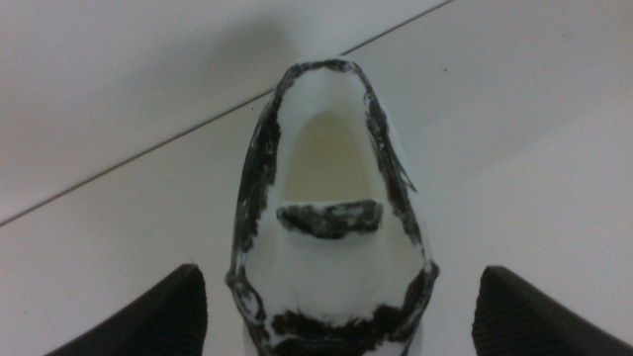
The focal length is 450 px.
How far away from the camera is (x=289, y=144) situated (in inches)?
4.76

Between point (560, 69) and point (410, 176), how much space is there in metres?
0.081

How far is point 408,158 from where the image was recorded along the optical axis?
0.620ft

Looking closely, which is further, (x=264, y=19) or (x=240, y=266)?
(x=264, y=19)

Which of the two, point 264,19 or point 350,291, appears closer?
point 350,291

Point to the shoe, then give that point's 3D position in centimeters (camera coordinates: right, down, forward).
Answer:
(331,214), at (0.3, 0.8, 9.9)

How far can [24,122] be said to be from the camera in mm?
150

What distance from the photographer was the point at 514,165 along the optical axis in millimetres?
186

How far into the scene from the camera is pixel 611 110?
7.47 inches

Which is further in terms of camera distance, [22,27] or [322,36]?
[322,36]

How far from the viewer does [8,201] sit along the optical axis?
178 mm

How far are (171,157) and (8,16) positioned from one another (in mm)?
84

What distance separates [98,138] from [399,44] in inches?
5.19

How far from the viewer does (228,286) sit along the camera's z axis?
7.08 inches

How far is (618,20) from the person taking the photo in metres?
0.199

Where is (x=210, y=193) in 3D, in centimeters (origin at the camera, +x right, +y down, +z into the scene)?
(-4.5, 0.7, 19.0)

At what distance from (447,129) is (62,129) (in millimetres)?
150

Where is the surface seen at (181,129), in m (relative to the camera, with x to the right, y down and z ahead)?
(-0.057, -0.020, 0.190)
